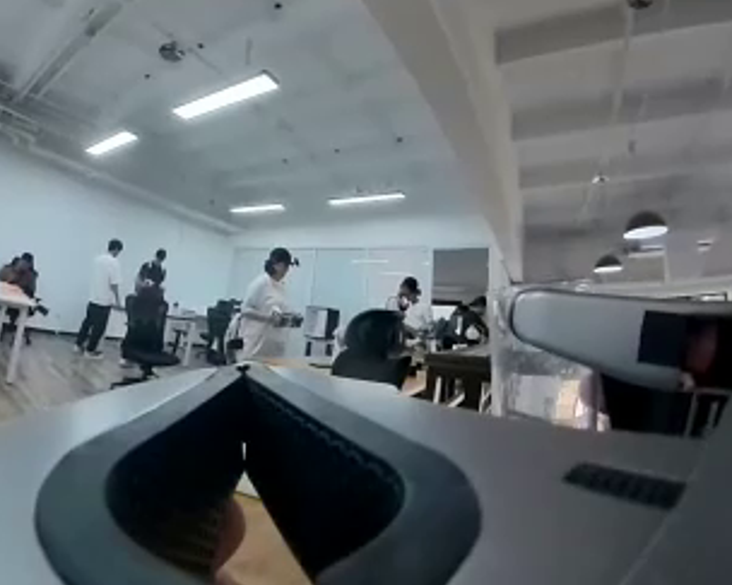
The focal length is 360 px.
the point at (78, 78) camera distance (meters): 3.02
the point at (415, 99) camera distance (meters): 4.07
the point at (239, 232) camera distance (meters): 6.57
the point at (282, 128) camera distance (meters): 4.72
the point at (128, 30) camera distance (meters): 2.43
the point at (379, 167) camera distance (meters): 6.04
